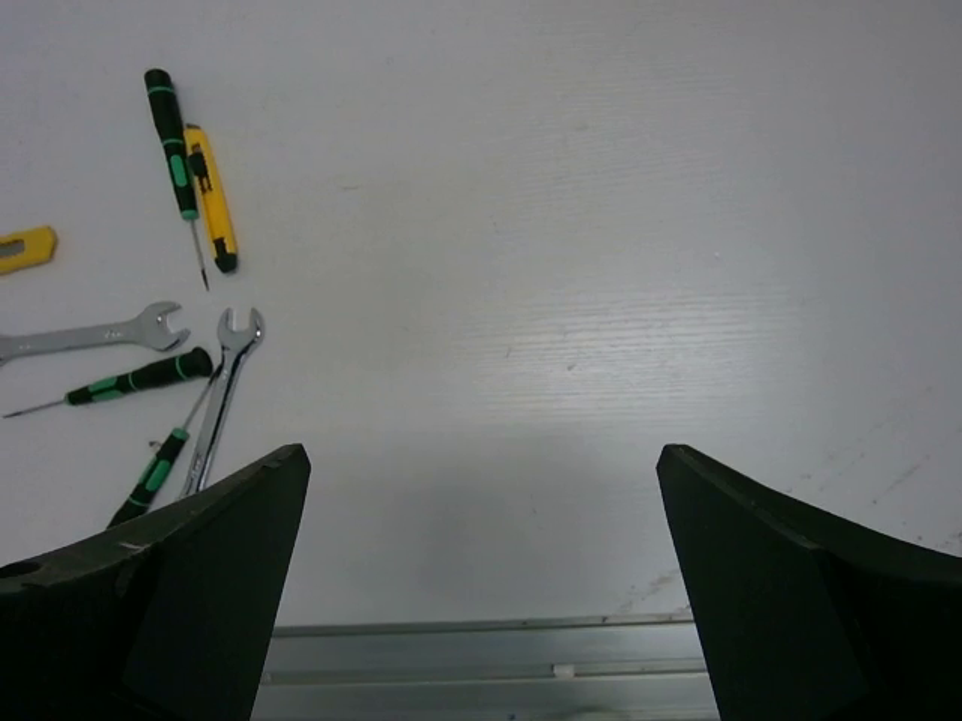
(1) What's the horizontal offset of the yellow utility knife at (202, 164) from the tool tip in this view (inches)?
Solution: left: 7.2 inches
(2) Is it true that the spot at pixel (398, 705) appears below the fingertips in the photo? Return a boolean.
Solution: true
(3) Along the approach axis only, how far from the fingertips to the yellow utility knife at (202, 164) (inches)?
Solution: 10.8 inches
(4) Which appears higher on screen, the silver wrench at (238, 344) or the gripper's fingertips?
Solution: the silver wrench at (238, 344)
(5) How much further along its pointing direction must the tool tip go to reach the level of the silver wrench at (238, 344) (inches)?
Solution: 7.1 inches
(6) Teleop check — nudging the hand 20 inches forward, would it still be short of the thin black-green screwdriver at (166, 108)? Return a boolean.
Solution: false
